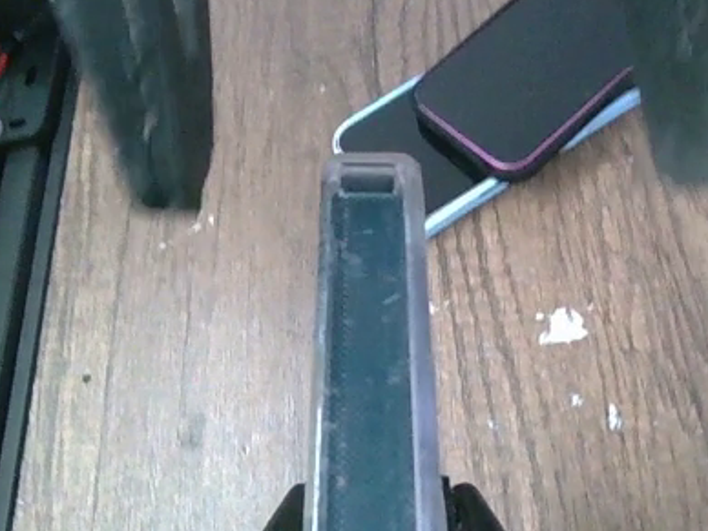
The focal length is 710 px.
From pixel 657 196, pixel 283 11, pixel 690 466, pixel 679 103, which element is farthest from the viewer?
pixel 283 11

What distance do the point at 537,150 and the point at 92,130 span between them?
25.9 cm

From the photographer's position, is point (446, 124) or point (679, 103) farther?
point (446, 124)

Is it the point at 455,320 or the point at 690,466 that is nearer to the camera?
the point at 690,466

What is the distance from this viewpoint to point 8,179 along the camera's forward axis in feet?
1.374

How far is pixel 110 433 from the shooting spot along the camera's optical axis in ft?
1.102

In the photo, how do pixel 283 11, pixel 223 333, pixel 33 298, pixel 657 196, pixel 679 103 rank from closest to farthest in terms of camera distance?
pixel 679 103, pixel 657 196, pixel 223 333, pixel 33 298, pixel 283 11

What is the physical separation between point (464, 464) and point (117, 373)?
0.173 m

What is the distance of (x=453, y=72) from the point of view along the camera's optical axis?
34.0 cm

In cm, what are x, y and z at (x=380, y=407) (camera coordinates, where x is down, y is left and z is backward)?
(1.5, -0.3, -7.5)

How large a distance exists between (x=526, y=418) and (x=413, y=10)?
234mm

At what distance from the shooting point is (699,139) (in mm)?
76

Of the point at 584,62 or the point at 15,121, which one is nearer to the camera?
the point at 584,62

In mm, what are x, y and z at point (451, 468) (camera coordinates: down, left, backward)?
(83, -40, -289)

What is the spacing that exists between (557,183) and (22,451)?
0.285 meters

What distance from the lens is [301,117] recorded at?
38.4 centimetres

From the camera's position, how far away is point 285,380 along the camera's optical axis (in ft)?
1.063

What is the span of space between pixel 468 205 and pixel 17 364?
24.0 centimetres

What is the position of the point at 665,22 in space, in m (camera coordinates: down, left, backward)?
(-0.029, -0.037, -0.082)

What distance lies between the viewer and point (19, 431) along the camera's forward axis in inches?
13.78

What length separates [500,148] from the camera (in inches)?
12.46

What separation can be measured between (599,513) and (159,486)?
0.188 m

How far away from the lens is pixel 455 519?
0.078 m
